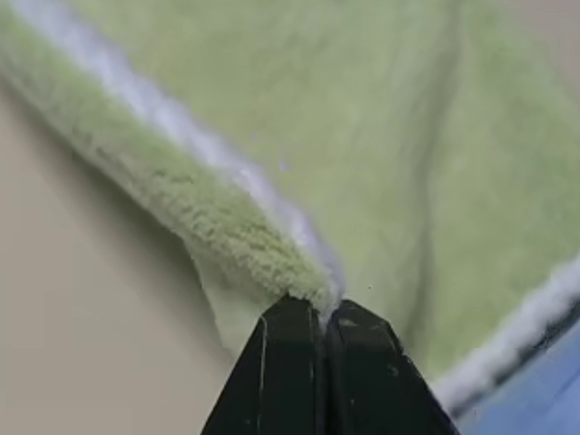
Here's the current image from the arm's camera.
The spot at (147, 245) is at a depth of 0.21 m.
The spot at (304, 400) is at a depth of 0.09 m.
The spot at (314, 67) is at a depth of 0.21 m.
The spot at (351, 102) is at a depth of 0.20 m.
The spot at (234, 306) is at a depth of 0.15 m.
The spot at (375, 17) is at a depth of 0.23 m.
